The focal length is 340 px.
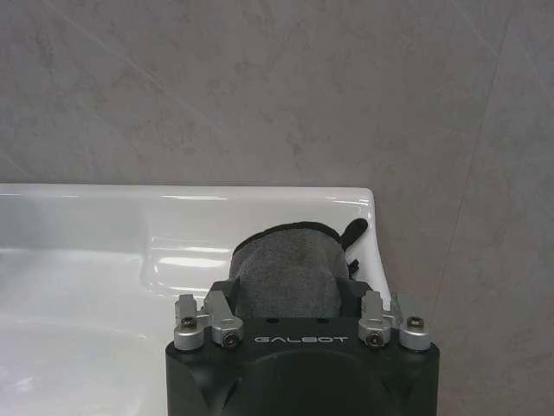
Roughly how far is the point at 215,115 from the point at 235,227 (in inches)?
4.12

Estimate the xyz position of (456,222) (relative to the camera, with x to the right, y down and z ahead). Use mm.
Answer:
(182, 11, 333)

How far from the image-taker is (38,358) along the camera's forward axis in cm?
27.4

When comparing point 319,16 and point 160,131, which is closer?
point 319,16

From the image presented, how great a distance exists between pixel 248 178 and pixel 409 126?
0.503ft

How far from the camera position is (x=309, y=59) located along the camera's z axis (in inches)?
10.87

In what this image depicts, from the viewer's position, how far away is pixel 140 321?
0.936ft

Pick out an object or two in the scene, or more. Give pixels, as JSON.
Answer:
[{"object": "dark towel", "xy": [287, 276]}]

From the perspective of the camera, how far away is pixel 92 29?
0.925 feet

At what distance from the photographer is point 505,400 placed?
0.443 meters

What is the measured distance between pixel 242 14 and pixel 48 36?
0.172 meters

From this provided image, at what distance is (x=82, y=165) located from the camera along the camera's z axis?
34.5 centimetres

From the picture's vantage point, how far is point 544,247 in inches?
13.17

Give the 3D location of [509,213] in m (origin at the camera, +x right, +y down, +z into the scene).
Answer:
(0.227, 0.003, 0.322)

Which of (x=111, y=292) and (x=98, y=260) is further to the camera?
(x=98, y=260)

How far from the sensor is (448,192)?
319 millimetres

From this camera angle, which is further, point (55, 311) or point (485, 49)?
point (55, 311)

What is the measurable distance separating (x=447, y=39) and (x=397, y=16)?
43 mm
